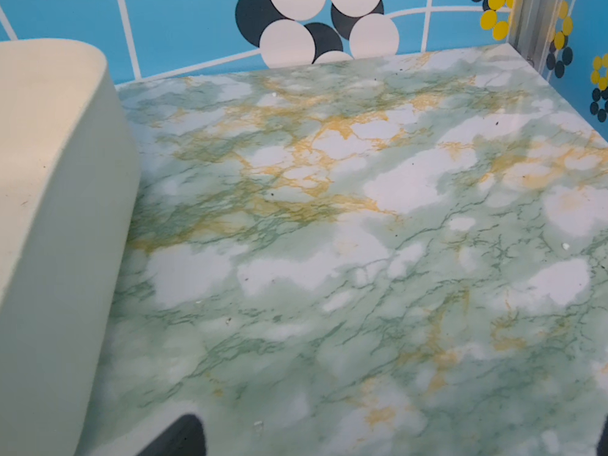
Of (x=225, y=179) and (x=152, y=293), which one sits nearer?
(x=152, y=293)

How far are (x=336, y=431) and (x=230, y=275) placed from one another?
0.327 ft

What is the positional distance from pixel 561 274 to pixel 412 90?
210 mm

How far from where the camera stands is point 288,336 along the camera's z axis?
0.696ft

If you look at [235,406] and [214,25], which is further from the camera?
[214,25]

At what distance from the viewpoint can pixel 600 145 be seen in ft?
0.916

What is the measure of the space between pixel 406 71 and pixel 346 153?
0.454 feet

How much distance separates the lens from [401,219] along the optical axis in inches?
10.04

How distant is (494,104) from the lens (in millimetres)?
333

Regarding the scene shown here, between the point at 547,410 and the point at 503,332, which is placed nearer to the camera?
the point at 547,410

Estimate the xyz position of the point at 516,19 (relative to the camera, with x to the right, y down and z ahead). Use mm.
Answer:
(250, -230, 432)

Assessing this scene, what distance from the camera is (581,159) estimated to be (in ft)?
0.892

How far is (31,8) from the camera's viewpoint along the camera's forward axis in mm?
400

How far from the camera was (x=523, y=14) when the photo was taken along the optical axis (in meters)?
0.422

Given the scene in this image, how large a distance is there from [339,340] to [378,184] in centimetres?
11.4

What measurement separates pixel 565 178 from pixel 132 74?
16.07 inches

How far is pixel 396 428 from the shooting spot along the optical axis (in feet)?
0.577

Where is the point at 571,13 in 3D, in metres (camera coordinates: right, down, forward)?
(0.284, -0.215, 0.380)

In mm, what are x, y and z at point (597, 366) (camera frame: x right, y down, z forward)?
(141, 63, 177)

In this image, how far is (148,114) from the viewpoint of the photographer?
36.2 cm

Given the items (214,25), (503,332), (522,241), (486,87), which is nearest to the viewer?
(503,332)

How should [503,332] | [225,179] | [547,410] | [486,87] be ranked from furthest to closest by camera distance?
[486,87]
[225,179]
[503,332]
[547,410]

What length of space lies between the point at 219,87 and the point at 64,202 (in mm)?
226
